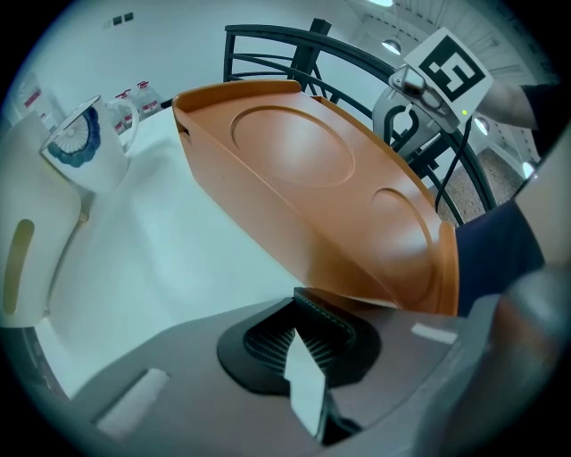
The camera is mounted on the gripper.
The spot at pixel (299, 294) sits 9 cm from the camera.
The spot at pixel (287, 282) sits 11 cm from the camera.
